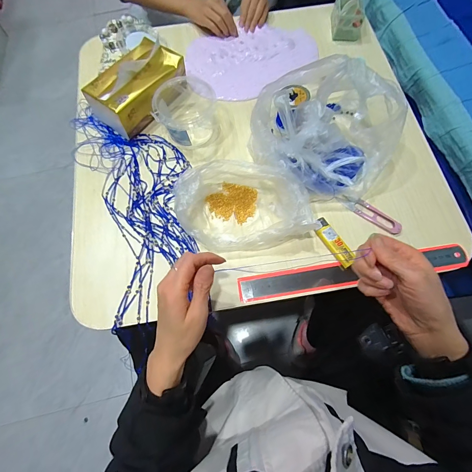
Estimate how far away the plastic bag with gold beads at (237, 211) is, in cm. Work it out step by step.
Opposite edges: (174, 210), (312, 210)
True size ≈ 20.1 cm
Size in pixels = 312 - 174 = 138 px
Focal length ≈ 290 px
Depth = focal length · true size / size in pixels = 290 · 20.1 / 138 = 42.2 cm
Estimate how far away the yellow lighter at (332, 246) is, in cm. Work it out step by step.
Opposite edges: (317, 220), (352, 263)
True size ≈ 8.2 cm
Size in pixels = √((352 - 317)² + (263 - 220)²) = 55 px
Depth = focal length · true size / size in pixels = 290 · 8.2 / 55 = 43.2 cm
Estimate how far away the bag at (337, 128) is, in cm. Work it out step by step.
Opposite edges: (265, 87), (389, 160)
True size ≈ 21.0 cm
Size in pixels = √((389 - 265)² + (160 - 87)²) = 144 px
Depth = focal length · true size / size in pixels = 290 · 21.0 / 144 = 42.3 cm
